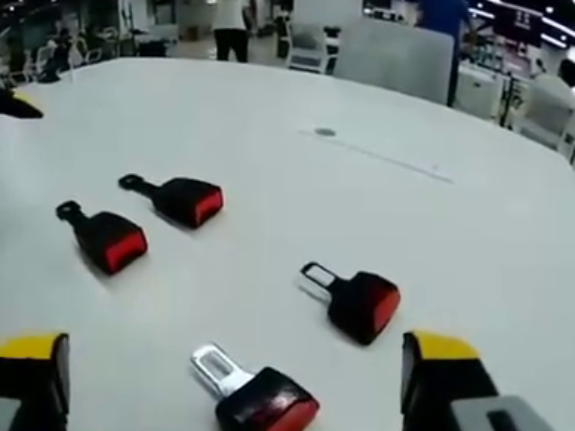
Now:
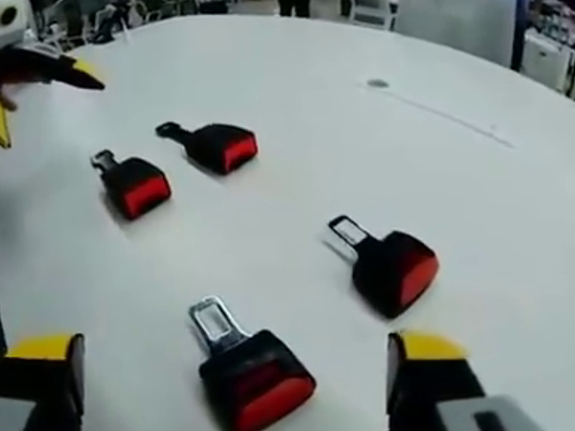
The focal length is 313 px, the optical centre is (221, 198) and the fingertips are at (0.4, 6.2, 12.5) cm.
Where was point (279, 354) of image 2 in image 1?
[284, 384]
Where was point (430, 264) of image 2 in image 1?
[394, 297]
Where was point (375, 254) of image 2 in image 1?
[345, 292]
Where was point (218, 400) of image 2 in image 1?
out of view
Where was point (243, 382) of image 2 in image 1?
[258, 411]
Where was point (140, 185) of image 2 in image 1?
[118, 241]
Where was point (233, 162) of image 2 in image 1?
[203, 215]
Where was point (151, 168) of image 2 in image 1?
[127, 223]
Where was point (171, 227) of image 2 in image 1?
[150, 281]
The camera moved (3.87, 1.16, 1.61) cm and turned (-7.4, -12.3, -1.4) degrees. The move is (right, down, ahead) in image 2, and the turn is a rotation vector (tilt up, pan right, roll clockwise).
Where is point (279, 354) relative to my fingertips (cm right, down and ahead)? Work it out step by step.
In image 1: (284, 384)
Lens distortion: noticeable, but triangulation still works here
Without the rotation = (284, 384) rotated by (7.4, 12.3, 1.4) degrees = (347, 345)
Shift in x = 347 - 279 = 68 px
Pixels from centre = 347 - 221 = 126 px
Depth = (focal length * move right - pixels from centre * move ahead) / shift = (313 * 3.87 - 126 * 1.61) / 68 = (1211.31 - 202.86) / 68 = 1008.45 / 68 = 14.8 cm
Right of the camera ~ 3.1 cm
Down from the camera ~ 8.2 cm
Offset = (right, down, depth) - fingertips = (3.1, 8.2, 14.8) - (0.4, 6.2, 12.5) = (2.7, 2.0, 2.3) cm
Between the fingers? no
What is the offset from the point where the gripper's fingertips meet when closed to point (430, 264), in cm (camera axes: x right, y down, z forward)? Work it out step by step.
In image 1: (394, 297)
Lens distortion: too large to triangulate
Estimated depth ~ 16.3 cm
Right of the camera ~ 13.2 cm
Down from the camera ~ 4.2 cm
Offset = (right, down, depth) - fingertips = (13.2, 4.2, 16.3) - (0.4, 6.2, 12.5) = (12.8, -2.0, 3.8) cm
Between the fingers? no
